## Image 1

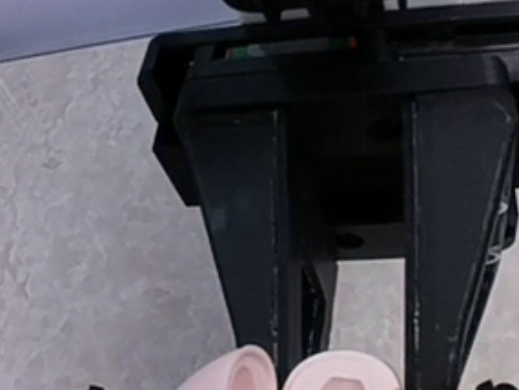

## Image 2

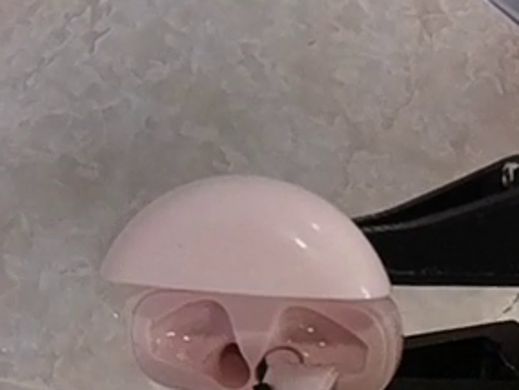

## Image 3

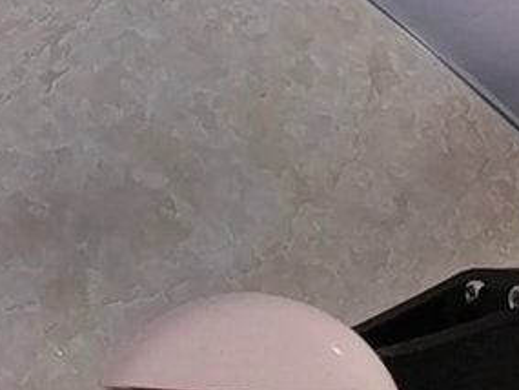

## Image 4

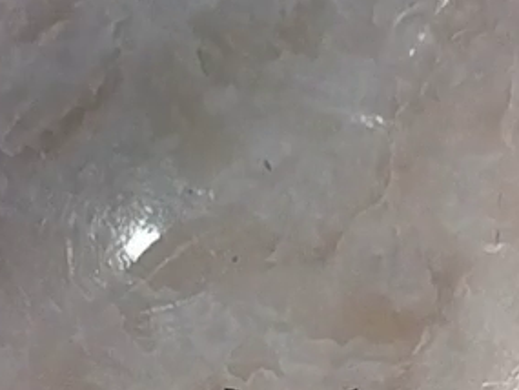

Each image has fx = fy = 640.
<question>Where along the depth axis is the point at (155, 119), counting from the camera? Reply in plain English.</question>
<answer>Maybe 29.7 cm.</answer>
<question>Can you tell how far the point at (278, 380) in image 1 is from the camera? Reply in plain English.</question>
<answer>11.4 cm, roughly.</answer>
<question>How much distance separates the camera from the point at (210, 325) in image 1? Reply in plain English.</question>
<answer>Estimated at 44.3 cm.</answer>
